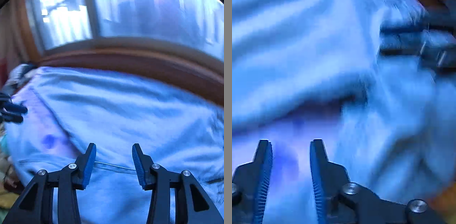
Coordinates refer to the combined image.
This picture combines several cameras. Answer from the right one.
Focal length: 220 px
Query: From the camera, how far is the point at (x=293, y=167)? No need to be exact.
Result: 23 centimeters
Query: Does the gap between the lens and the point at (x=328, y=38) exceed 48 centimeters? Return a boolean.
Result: false
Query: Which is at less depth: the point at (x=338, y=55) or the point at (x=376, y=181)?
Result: the point at (x=376, y=181)
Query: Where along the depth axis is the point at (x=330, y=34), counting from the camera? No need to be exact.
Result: 33 centimeters
